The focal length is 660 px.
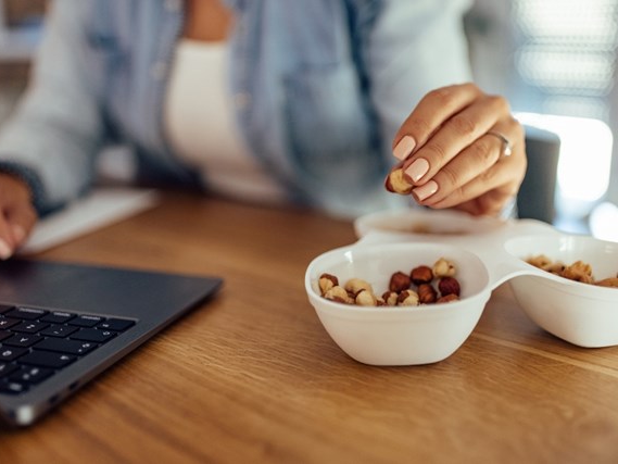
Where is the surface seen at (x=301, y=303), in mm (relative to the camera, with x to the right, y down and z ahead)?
(-6, 56, 515)

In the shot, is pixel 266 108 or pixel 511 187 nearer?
pixel 511 187

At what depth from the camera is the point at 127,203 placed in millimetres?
861

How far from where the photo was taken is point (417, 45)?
0.79 meters

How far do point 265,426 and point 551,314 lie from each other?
0.20m

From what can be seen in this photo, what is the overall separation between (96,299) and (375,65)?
483mm

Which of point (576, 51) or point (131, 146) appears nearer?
point (131, 146)

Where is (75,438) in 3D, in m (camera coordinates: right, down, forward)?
(-0.12, 0.11, 0.35)

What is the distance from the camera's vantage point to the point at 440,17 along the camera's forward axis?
805 millimetres

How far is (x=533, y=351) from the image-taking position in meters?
0.42

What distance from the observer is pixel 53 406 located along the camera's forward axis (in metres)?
0.37

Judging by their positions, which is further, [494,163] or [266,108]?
[266,108]

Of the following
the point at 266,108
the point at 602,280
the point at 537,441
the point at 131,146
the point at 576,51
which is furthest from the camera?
the point at 576,51

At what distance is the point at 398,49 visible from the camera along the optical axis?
800mm

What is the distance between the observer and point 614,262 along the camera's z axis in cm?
45

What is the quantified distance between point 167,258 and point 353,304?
31 centimetres

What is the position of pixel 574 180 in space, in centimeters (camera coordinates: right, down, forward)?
(103, -20, 252)

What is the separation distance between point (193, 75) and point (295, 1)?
19cm

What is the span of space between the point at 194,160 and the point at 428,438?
0.75 m

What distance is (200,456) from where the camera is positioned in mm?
326

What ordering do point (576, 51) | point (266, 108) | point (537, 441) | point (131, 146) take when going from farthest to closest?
point (576, 51), point (131, 146), point (266, 108), point (537, 441)

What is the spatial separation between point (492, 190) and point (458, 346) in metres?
0.19

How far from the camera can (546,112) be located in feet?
8.55
